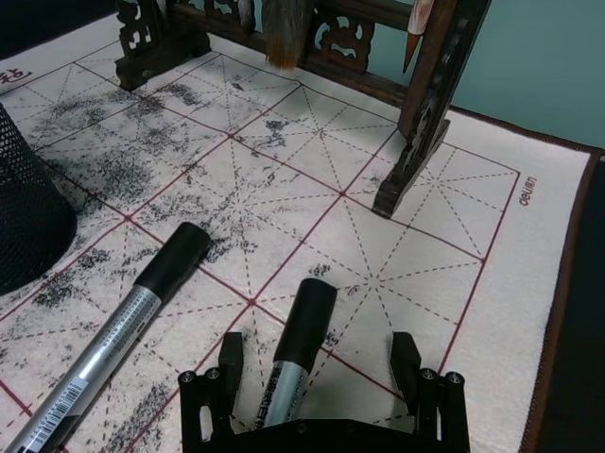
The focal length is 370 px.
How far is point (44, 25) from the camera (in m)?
0.394
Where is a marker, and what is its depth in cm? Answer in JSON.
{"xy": [47, 429], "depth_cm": 14.7}
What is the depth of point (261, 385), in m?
0.174
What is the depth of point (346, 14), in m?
0.222
